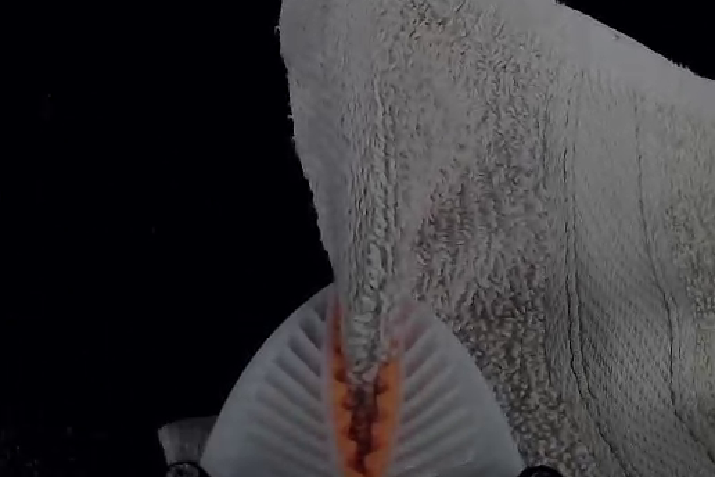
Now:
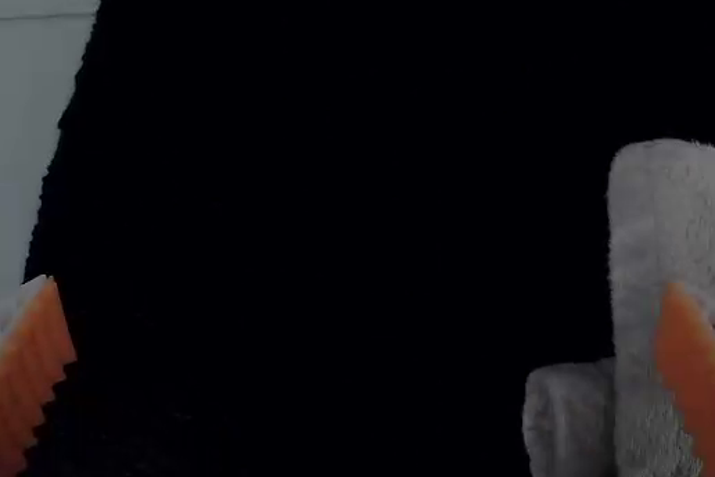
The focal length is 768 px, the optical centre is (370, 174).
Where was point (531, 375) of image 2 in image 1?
[173, 428]
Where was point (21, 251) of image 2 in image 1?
out of view
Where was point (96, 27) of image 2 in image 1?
out of view
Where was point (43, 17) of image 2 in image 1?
out of view
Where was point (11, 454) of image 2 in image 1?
on the gripper
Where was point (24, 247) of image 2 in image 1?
out of view
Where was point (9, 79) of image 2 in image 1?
out of view
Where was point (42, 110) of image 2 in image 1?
out of view
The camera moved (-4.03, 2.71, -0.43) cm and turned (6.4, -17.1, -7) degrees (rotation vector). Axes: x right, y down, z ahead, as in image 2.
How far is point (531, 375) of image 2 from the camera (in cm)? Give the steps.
In image 1: (173, 428)
Lens distortion: too large to triangulate
Depth by eye: about 16.3 cm
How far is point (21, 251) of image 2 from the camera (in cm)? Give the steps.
In image 1: out of view, so can't triangulate
Depth by eye: about 20.2 cm
